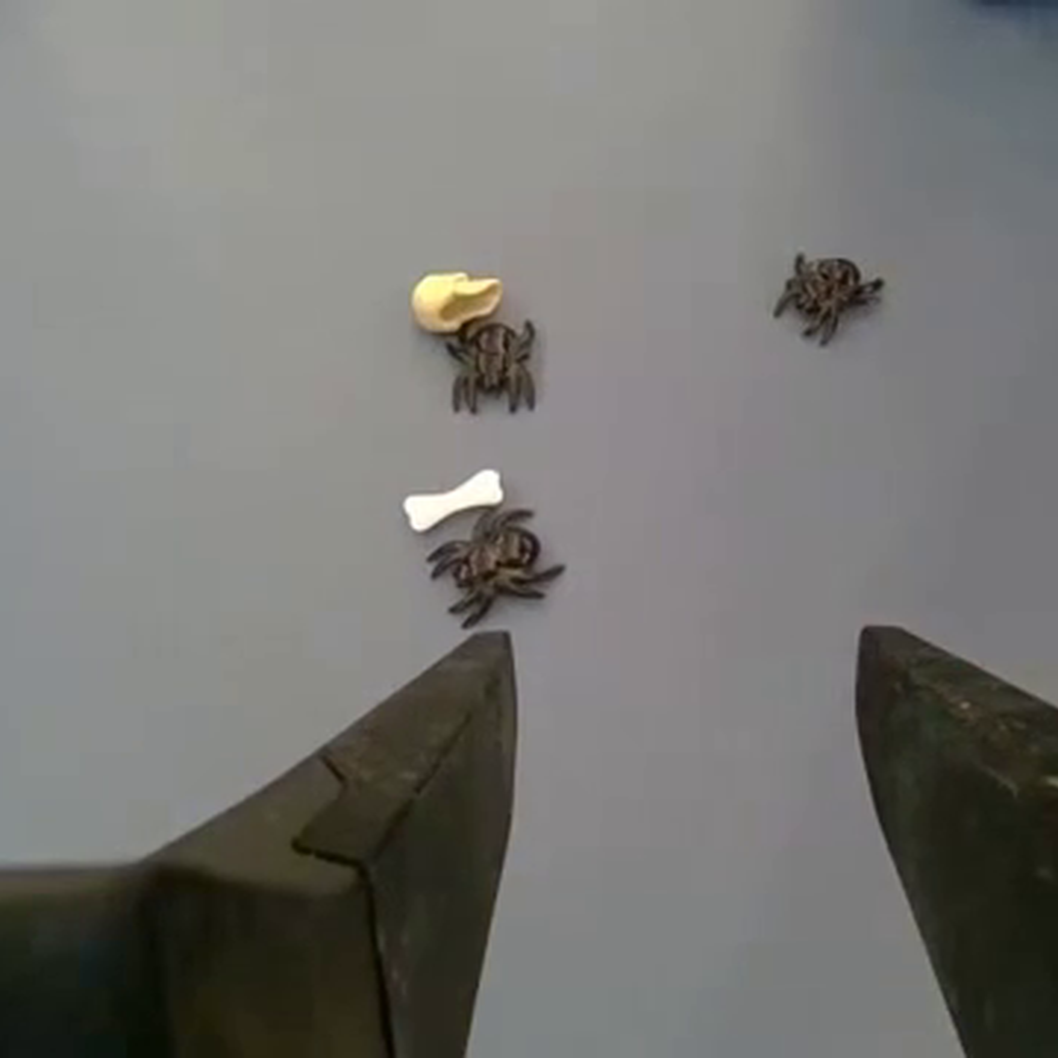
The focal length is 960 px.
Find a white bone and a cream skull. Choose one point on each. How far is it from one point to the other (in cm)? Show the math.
White bone: at (454, 501), depth ≈ 24.6 cm
Cream skull: at (454, 295), depth ≈ 26.2 cm
Difference in the image plane ≈ 5.7 cm
Depth difference = 26.2 − 24.6 = 1.6 cm
Straight-line distance = √(difference in the image plane² + depth difference²) = √(5.7² + 1.6²) = 5.9 cm
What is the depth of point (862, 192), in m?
0.29
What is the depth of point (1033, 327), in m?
0.26
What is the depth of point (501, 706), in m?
0.09
